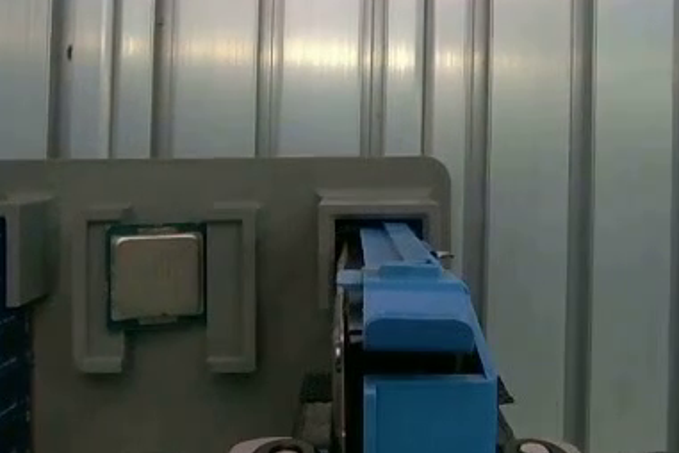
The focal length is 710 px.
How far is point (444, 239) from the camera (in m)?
0.265
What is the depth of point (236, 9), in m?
0.273
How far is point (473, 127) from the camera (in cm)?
27.1
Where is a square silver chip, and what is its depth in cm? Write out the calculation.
Position in the image: (155, 261)
Opposite edges: (109, 276), (202, 274)
Size in the image = √((202 - 109)² + (276 - 274)²) = 93 px
Real size ≈ 3.2 cm
Distance = focal length · real size / size in the image = 710 · 3.2 / 93 = 24.4 cm
